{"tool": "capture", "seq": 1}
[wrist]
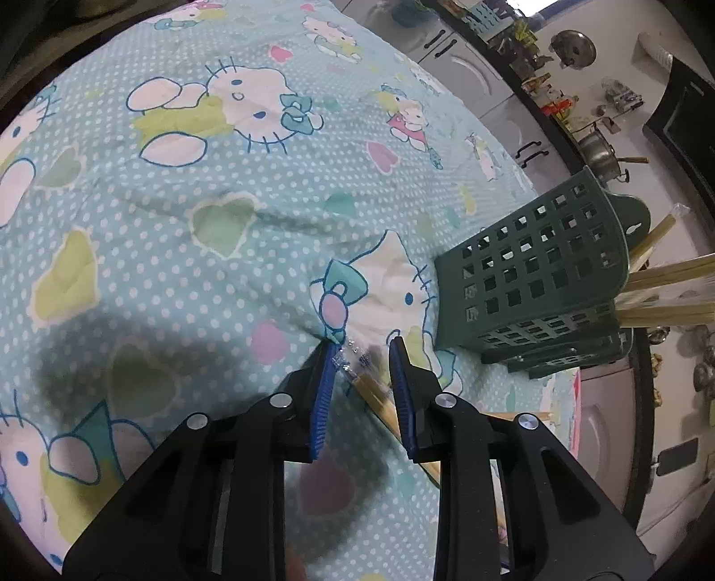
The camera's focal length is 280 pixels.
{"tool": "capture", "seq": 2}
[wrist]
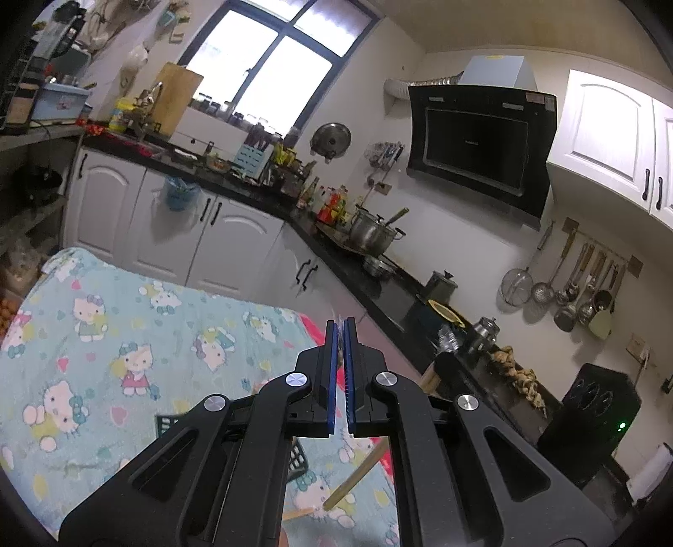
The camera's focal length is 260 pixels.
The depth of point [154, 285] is 53 centimeters.
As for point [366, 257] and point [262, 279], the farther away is point [262, 279].
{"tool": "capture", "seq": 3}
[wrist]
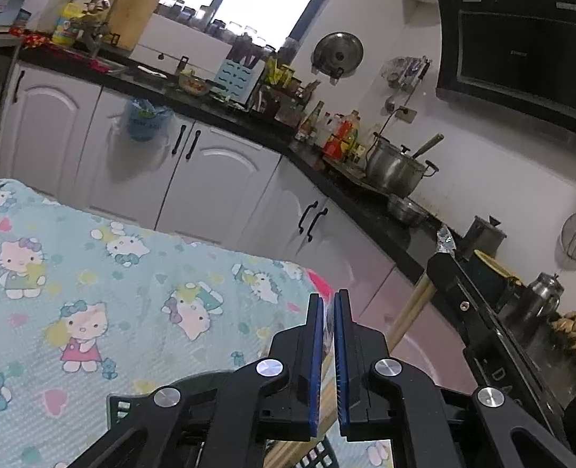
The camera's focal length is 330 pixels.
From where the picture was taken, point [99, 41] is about 119 centimeters away.
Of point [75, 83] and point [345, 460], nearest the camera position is point [345, 460].
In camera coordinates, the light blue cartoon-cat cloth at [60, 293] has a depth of 37 centimeters.
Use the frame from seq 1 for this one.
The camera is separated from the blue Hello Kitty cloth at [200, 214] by 10 centimeters.
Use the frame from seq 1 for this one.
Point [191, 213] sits 10 centimeters from the camera.
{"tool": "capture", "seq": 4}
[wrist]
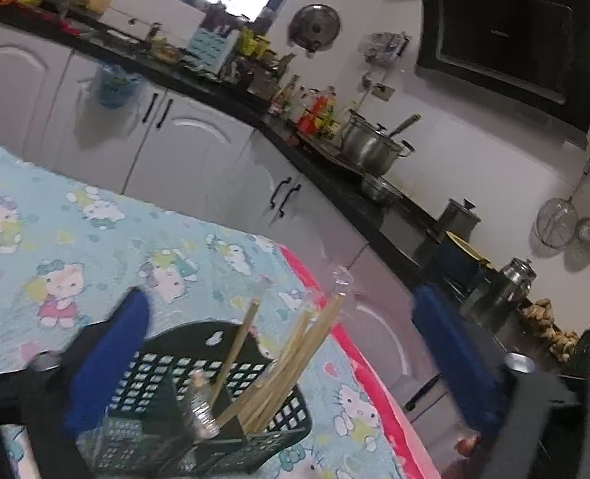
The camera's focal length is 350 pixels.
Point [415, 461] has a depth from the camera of 44 centimeters.
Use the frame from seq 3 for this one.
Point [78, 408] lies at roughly 25 centimeters from the camera.
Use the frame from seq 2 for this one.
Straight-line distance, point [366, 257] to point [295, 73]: 162 centimeters.
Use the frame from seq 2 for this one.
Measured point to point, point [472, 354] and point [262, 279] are 118 centimeters apart.
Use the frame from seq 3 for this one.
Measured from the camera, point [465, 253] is 99 centimeters away.
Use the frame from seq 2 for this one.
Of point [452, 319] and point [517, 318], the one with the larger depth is point [517, 318].
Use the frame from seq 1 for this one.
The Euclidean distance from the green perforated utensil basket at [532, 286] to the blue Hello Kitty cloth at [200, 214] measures 16 centimeters.
